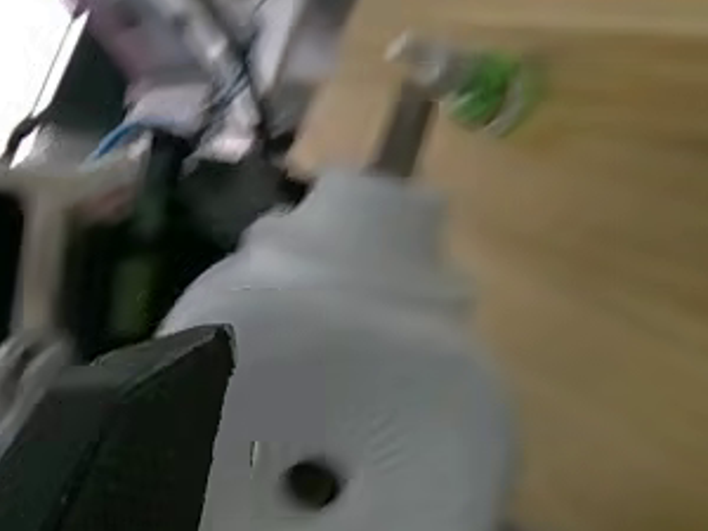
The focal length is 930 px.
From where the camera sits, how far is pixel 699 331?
1.105 ft

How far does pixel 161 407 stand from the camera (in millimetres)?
82

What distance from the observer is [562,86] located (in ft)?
1.50

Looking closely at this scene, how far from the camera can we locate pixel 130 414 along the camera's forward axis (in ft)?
0.25

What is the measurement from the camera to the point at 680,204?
14.44 inches

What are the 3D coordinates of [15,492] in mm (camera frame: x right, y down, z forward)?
(-25, 17, 72)

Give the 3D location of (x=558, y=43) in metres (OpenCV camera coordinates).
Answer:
(0.107, -0.117, 0.472)

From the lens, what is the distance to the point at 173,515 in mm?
84

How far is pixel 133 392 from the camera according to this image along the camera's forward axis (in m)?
0.08

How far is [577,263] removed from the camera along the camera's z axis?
408mm

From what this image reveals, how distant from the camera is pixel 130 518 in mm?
75

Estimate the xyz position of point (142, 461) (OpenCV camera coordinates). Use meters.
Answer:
(-0.017, 0.016, 0.077)
